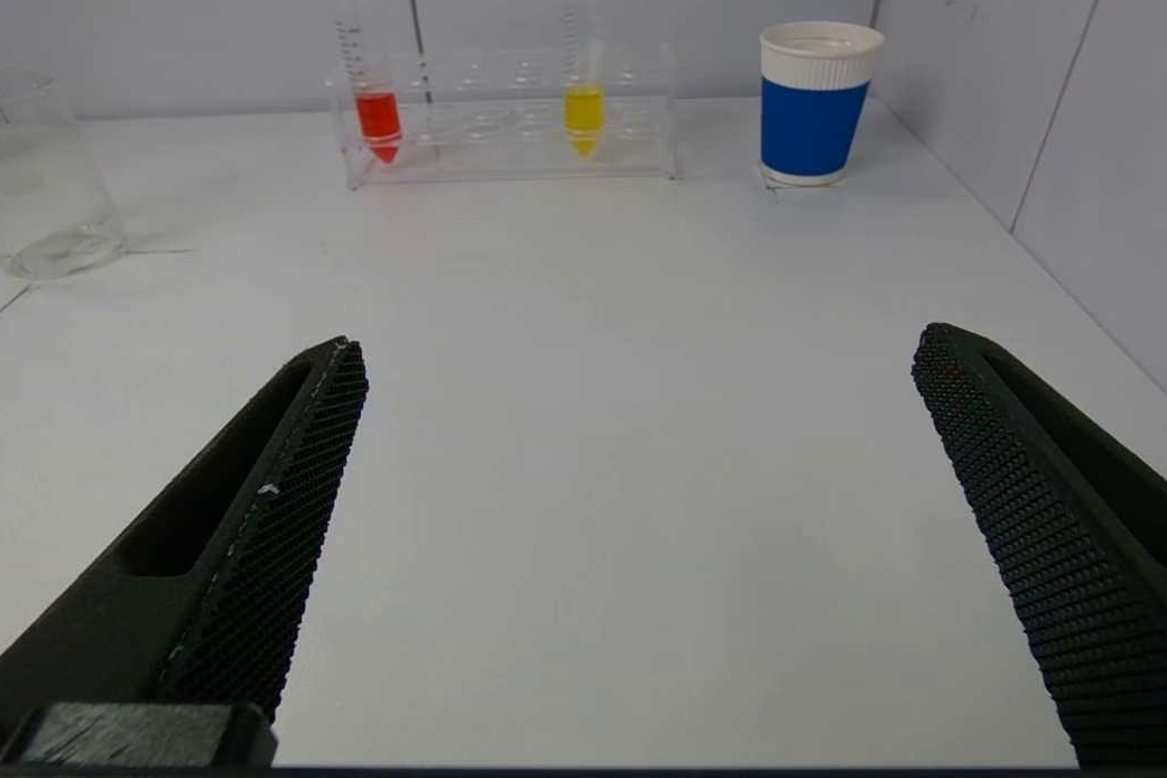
- Exceeds 200 mm in width: the blue-and-white cup @ (820, 53)? Write 1 for yes and 0 for no.
- 0
- Whats the length of the blue-and-white cup @ (820, 53)
- The object referred to as the blue-and-white cup @ (820, 53) is roughly 108 mm long.
